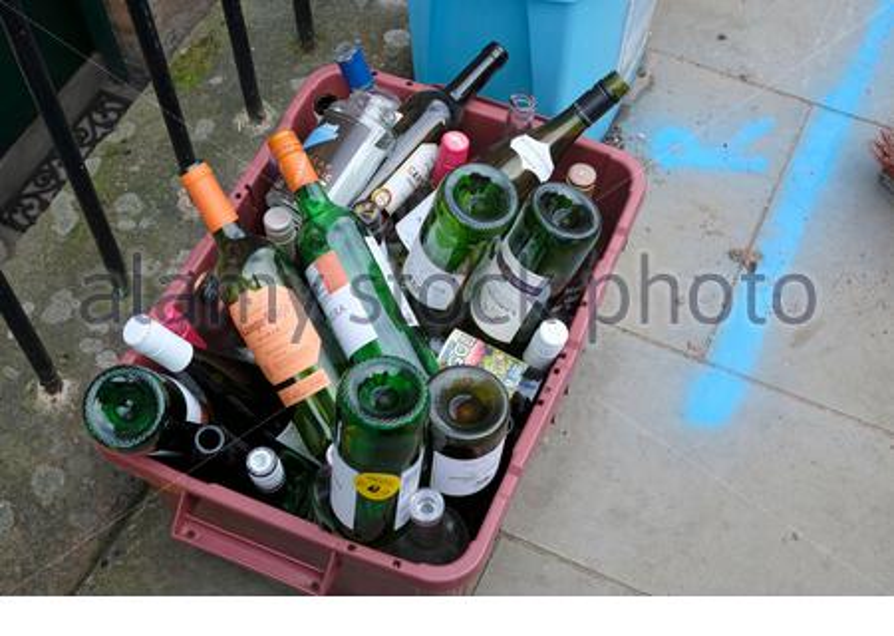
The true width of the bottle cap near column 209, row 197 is 1.0 inches.
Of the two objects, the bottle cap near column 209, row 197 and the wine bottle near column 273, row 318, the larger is the wine bottle.
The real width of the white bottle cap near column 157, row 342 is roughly 1.1 inches.
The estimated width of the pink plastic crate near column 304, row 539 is 13.5 inches.
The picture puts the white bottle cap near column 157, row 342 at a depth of 43.4 inches.
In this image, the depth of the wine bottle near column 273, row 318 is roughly 45.3 inches.
